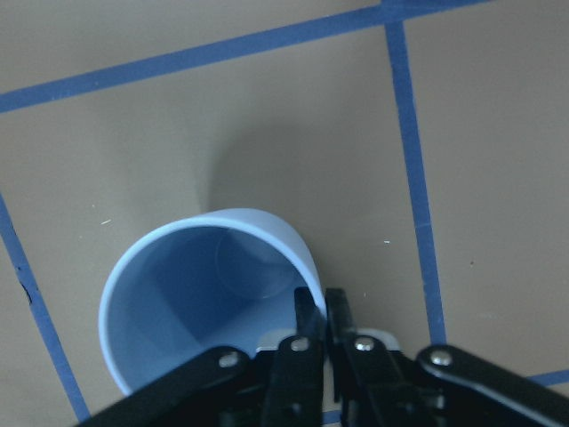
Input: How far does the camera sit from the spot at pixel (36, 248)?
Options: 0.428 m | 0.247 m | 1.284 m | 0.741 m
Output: 0.247 m
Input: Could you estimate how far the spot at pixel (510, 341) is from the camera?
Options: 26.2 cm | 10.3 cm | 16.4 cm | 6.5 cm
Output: 26.2 cm
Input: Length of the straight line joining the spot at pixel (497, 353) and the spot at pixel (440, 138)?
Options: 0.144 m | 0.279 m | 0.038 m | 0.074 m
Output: 0.144 m
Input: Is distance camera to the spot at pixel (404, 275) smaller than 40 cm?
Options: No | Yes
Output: Yes
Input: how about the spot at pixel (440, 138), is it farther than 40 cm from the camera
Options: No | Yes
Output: No
